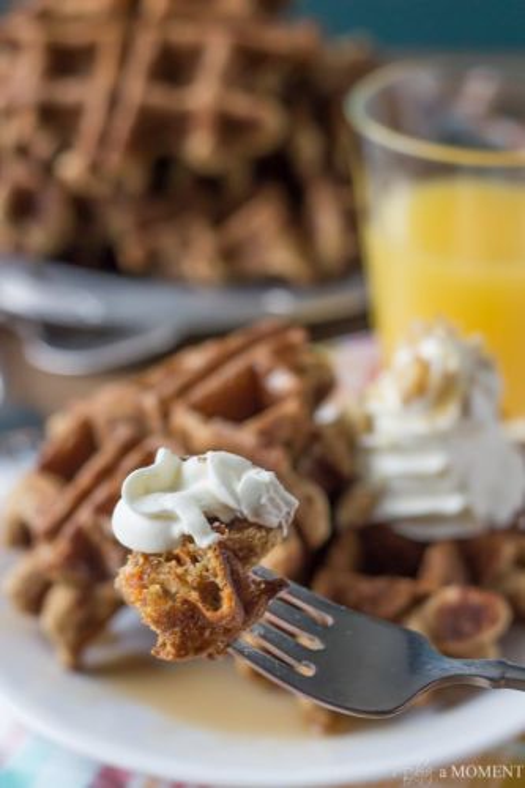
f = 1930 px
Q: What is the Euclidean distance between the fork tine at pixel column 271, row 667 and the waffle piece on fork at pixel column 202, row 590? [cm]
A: 5.7 cm
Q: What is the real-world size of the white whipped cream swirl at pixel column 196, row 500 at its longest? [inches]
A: 1.4 in
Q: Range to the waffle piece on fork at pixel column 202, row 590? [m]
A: 0.392 m
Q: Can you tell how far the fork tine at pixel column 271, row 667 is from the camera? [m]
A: 0.442 m
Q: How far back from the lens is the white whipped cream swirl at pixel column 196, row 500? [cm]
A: 38.8 cm
